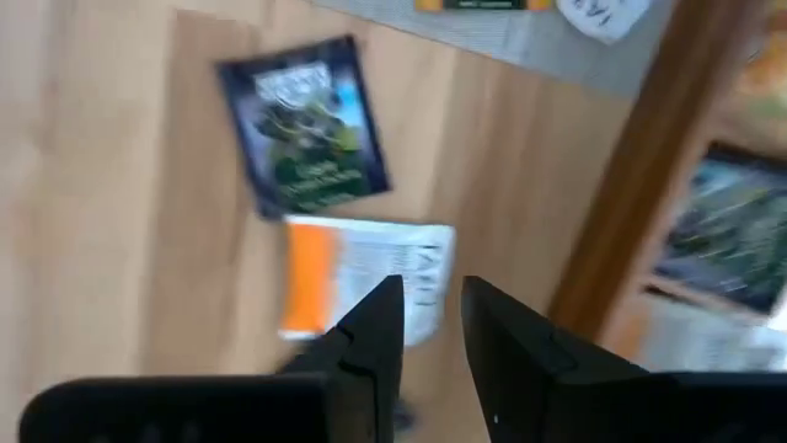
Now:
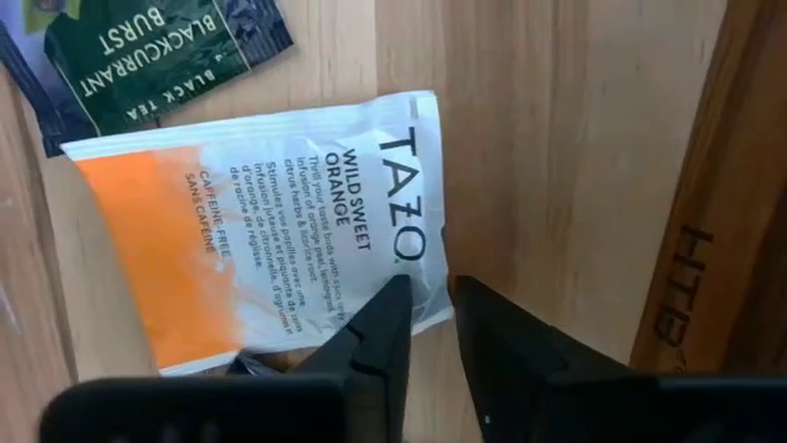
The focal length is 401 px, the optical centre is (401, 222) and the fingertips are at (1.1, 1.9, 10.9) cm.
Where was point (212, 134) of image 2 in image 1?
[348, 223]
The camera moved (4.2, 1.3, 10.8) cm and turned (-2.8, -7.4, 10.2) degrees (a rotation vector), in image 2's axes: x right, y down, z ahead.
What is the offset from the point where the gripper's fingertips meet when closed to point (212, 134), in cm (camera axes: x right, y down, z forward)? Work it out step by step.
In image 1: (348, 223)
Lens distortion: small
Without the rotation = (348, 223) rotated by (2.8, 7.4, -10.2) degrees = (399, 208)
Disparity in x = 399 − 212 = 187 px
Pixels from centre = 399 − 401 = -2 px
Depth = (focal length × move right − pixels from centre × move ahead) ÷ disparity = (401 × 4.2 − (-2) × 10.8) ÷ 187 = (1684.2 − (-21.6)) ÷ 187 = 1705.8 ÷ 187 = 9.1 cm
Right of the camera = (x − centre x) × depth ÷ focal length = (212 − 401) × 9.1 ÷ 401 = -4.3 cm
Down from the camera = (y − centre y) × depth ÷ focal length = (134 − 222) × 9.1 ÷ 401 = -2.0 cm
Offset = (right, down, depth) − fingertips = (-4.3, -2.0, 9.1) − (1.1, 1.9, 10.9) = (-5.4, -3.9, -1.8) cm
Would the fingertips close on that exact spot? no
